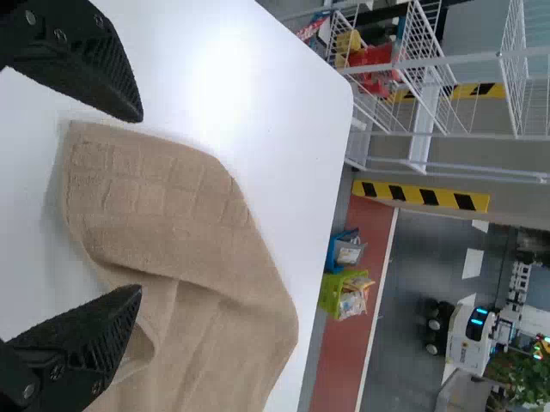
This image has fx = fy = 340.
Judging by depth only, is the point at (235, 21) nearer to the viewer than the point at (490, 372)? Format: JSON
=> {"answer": true}
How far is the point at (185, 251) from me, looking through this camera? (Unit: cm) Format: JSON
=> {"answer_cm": 30.2}
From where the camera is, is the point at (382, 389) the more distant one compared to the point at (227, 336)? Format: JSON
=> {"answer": true}
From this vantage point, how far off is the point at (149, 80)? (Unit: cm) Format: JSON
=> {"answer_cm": 28.1}
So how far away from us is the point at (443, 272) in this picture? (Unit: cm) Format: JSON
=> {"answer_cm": 463.4}
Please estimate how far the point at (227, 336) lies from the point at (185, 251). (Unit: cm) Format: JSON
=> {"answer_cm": 14.1}
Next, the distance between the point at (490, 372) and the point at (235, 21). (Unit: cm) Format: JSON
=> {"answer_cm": 922.8}
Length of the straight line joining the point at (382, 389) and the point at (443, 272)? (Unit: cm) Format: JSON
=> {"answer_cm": 199.0}
